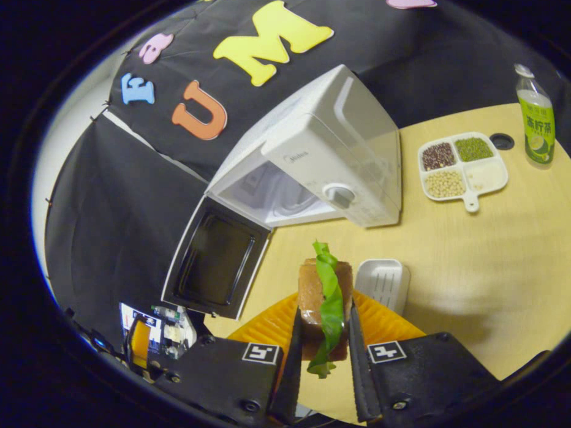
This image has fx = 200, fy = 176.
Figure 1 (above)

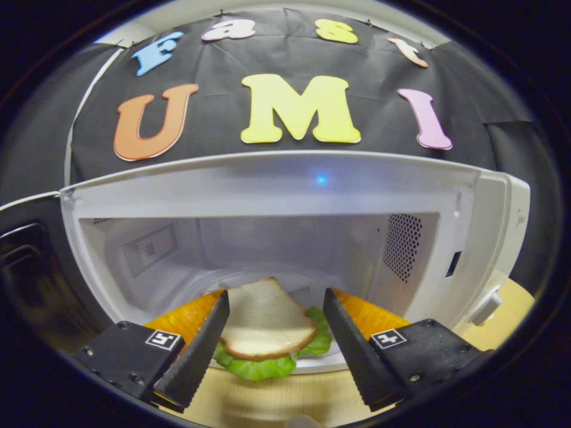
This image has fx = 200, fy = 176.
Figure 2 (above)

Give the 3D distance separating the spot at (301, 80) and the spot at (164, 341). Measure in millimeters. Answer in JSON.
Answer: {"answer_mm": 732}
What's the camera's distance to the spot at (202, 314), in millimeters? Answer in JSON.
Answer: {"answer_mm": 94}
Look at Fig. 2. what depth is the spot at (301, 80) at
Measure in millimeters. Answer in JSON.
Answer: {"answer_mm": 492}
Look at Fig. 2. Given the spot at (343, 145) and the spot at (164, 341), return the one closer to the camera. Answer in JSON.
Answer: {"answer": "spot at (164, 341)"}
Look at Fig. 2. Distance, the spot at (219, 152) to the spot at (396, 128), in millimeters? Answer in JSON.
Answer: {"answer_mm": 577}
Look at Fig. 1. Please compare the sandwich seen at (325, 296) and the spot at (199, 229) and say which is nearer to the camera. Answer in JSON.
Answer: {"answer": "sandwich seen at (325, 296)"}
